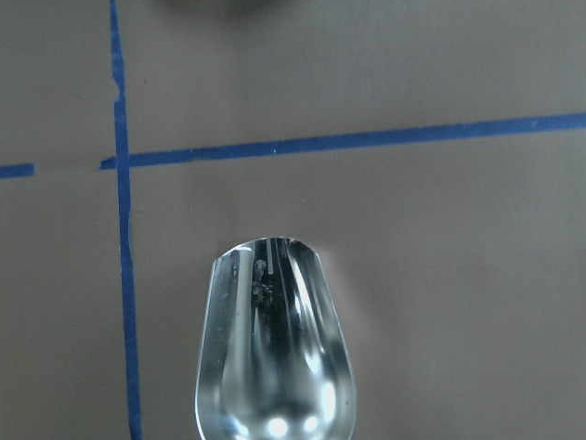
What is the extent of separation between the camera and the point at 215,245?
0.31 meters

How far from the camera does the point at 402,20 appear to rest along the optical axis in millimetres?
289

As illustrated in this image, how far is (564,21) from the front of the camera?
0.28 m

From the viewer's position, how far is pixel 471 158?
11.12 inches

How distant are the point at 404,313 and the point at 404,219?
0.06 meters

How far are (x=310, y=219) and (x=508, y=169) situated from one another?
0.438 feet

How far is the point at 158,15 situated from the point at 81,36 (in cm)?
6.2

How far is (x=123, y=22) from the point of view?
0.32 meters

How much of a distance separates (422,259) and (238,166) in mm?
142

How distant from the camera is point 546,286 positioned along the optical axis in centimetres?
27.6

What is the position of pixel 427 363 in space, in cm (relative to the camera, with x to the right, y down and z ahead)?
(9.0, 9.6, 28.6)

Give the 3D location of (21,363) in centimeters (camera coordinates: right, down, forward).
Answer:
(-20.6, 10.9, 32.6)

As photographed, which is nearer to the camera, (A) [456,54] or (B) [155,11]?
(A) [456,54]

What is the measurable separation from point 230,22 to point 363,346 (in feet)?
0.80

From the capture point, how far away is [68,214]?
322 mm

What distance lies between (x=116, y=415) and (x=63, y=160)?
0.19 metres

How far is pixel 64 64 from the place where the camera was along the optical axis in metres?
0.32

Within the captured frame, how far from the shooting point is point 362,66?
29.2cm

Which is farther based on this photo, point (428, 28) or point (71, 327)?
point (71, 327)

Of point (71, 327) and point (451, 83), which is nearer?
point (451, 83)

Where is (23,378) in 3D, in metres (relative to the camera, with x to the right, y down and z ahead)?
(-0.205, 0.120, 0.326)
